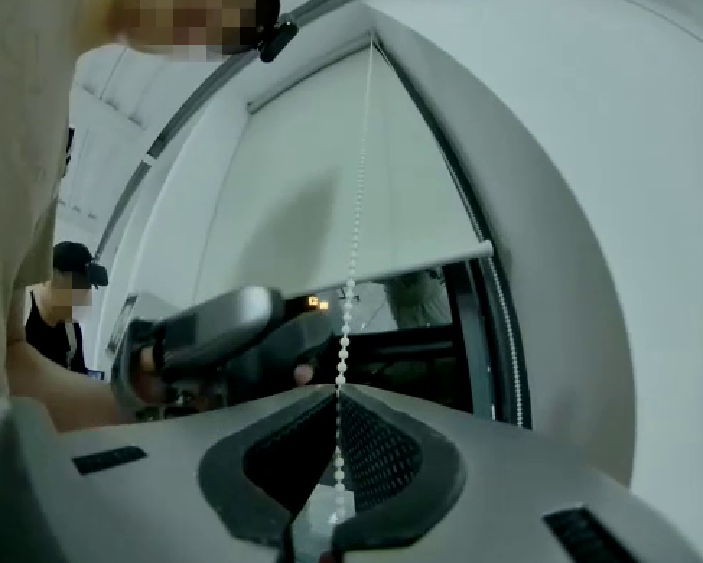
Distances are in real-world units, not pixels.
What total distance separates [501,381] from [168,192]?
3.129 feet

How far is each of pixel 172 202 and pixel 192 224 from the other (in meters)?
0.097

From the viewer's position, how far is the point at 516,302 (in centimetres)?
28.0

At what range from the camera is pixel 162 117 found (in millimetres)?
938

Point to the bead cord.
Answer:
(348,316)

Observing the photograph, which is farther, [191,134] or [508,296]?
[191,134]

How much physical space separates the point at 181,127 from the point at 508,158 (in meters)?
1.861

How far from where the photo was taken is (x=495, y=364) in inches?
12.05

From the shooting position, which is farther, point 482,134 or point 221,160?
point 221,160

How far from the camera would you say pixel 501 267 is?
31.3 cm

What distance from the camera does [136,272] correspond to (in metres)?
0.426

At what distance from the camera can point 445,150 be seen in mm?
416

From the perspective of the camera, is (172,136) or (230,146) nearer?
(230,146)

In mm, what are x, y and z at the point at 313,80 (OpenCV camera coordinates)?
(-158, -918, 771)

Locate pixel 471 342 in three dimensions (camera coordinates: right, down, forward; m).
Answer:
(0.199, 0.102, 0.334)

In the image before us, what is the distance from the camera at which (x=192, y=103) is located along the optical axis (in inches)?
37.81

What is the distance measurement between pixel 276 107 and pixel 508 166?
1041 mm

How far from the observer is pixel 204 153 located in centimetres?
67.3
